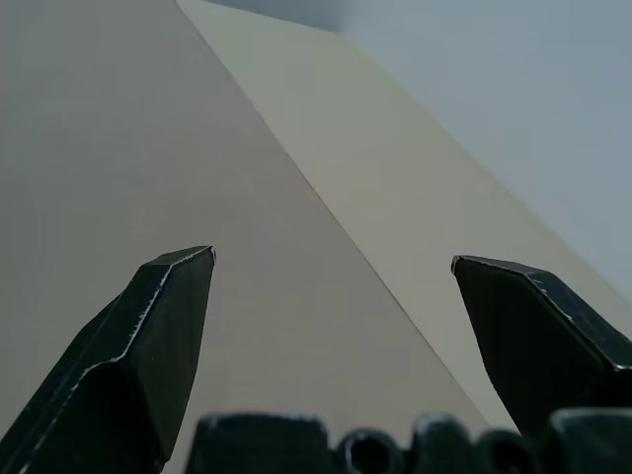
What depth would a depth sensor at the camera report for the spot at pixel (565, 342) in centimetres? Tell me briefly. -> About 6.3 cm.
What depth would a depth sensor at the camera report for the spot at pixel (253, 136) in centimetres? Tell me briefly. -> About 38.5 cm.
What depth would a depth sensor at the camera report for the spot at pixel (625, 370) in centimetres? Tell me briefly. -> About 5.5 cm.
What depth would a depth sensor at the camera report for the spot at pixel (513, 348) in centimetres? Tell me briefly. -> About 7.5 cm.
